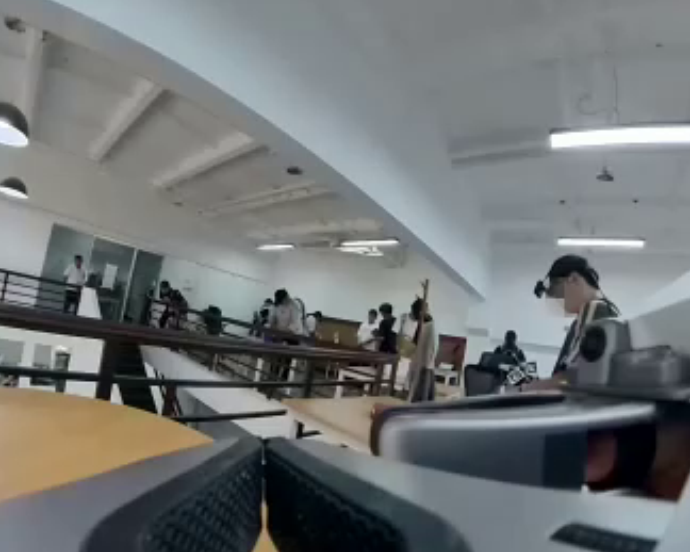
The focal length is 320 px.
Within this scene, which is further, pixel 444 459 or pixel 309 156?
pixel 309 156

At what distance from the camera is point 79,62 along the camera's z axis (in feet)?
8.600

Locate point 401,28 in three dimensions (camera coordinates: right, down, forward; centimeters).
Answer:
(56.1, -198.5, 234.4)

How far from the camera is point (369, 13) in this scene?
2.202m

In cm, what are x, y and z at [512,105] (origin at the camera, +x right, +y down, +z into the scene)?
(177.0, -169.6, 309.6)

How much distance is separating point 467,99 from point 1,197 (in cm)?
716.6

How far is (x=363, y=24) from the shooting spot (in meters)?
2.296

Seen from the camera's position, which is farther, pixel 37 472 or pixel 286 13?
pixel 286 13

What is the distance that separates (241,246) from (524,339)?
5.501m

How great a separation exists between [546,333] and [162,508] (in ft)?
20.342

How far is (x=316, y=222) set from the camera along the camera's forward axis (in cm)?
642.1

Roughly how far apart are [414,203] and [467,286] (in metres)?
2.315

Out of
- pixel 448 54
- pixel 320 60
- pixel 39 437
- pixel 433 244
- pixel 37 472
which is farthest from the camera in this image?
pixel 433 244

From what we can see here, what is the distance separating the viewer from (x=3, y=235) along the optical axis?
3.568 meters

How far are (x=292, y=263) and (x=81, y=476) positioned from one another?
6.223 m

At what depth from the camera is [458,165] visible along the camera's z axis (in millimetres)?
4028

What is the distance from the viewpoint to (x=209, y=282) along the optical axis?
5861 millimetres

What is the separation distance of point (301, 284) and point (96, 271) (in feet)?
13.576

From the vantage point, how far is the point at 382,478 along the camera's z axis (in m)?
0.077

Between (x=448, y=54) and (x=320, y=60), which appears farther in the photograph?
(x=448, y=54)

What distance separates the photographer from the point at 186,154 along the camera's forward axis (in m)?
4.764

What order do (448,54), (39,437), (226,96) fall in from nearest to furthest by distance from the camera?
(39,437) → (226,96) → (448,54)

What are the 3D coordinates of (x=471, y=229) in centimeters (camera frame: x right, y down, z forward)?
(190.0, -69.0, 489.8)
